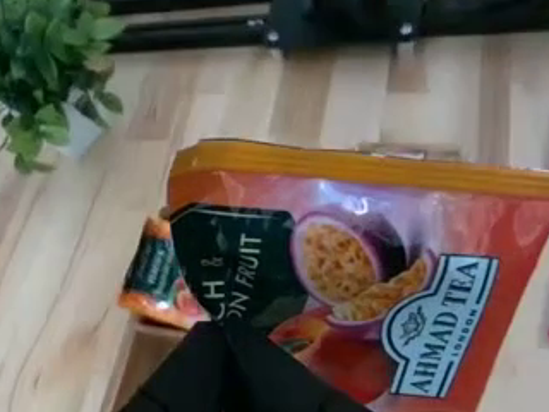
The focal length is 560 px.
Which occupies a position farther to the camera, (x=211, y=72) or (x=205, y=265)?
(x=211, y=72)

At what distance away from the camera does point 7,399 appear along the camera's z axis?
15.12 inches

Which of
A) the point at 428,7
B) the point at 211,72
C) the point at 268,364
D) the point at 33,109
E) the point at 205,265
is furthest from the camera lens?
the point at 211,72

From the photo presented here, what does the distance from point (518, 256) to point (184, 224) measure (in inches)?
2.60

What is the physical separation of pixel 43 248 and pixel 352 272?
0.40 meters

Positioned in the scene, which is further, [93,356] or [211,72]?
[211,72]

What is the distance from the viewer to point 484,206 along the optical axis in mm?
115

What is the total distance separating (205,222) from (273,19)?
423mm

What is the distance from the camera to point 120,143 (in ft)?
1.63

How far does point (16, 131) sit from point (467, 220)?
38.8 cm

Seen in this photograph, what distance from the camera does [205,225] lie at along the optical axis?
110mm

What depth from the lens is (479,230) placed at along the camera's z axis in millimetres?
117

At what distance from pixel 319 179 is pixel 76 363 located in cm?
34.5

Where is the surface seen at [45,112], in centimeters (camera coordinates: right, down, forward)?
(-17.3, -7.2, 40.5)

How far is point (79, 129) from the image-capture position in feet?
1.56

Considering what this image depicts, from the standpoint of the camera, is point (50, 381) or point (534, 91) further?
point (534, 91)

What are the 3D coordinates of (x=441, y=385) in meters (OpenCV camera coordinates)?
(0.036, 0.039, 0.127)

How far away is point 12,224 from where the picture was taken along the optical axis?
1.548 feet

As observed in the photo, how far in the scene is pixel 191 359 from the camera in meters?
0.08

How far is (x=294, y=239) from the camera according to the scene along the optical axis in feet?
0.37

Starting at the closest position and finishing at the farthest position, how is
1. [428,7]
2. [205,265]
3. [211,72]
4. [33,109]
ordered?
1. [205,265]
2. [33,109]
3. [428,7]
4. [211,72]

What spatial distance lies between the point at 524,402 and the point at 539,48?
0.26 metres

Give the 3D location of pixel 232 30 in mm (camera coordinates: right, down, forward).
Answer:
(-41, -160, 523)
